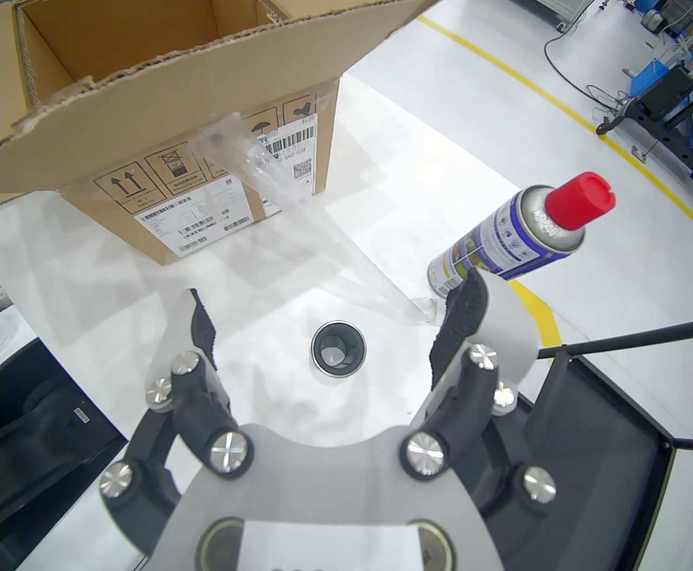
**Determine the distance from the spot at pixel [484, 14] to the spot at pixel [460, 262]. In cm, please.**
296.7

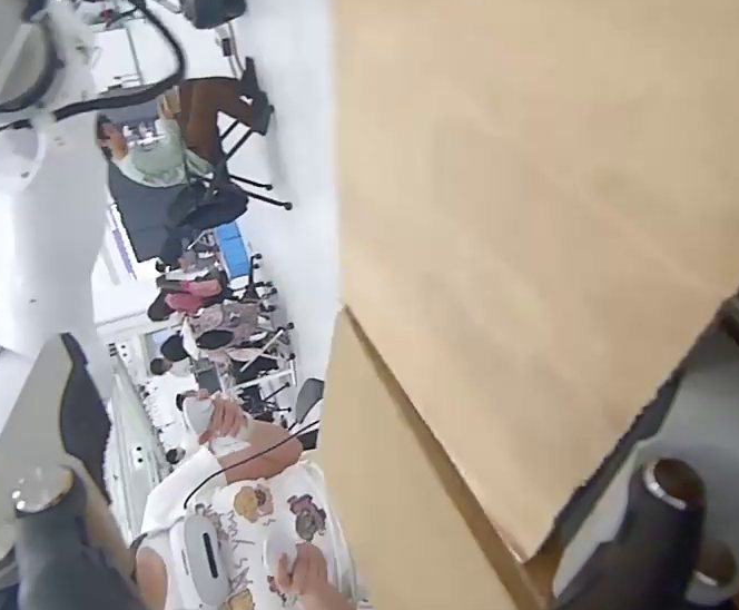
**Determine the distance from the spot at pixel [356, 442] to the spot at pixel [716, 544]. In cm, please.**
14.7

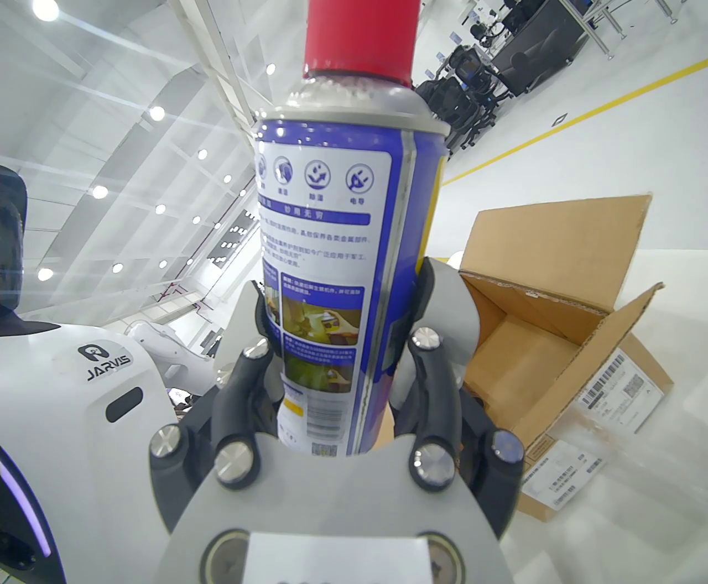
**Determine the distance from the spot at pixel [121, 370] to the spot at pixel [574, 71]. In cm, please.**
431.5

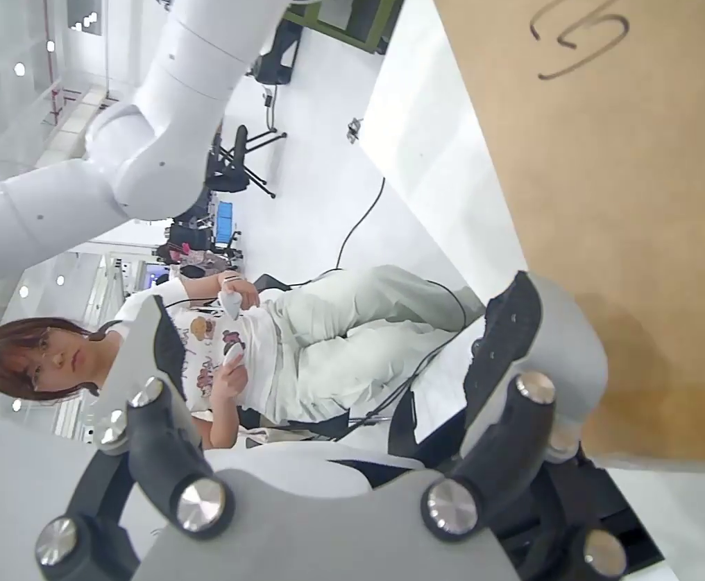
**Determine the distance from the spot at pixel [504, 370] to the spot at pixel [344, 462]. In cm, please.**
39.7

